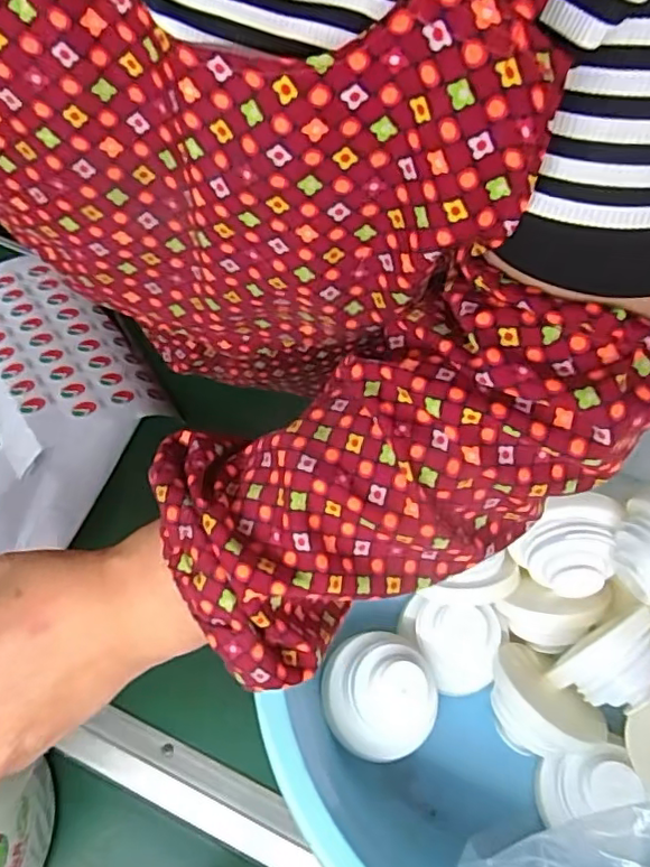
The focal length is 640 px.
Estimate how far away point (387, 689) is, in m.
0.409
